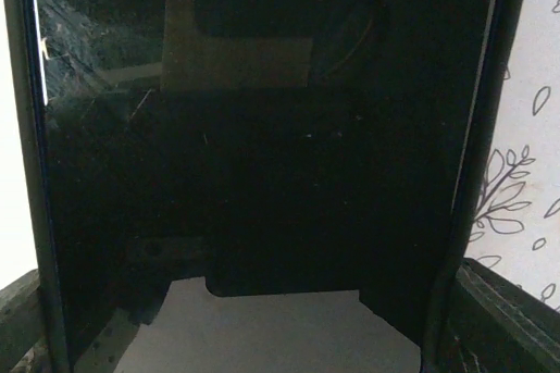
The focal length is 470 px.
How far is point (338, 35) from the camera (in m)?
0.079
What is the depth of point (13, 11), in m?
0.077
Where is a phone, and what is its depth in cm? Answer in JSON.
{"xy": [250, 1], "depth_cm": 7.7}
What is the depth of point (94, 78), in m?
0.080
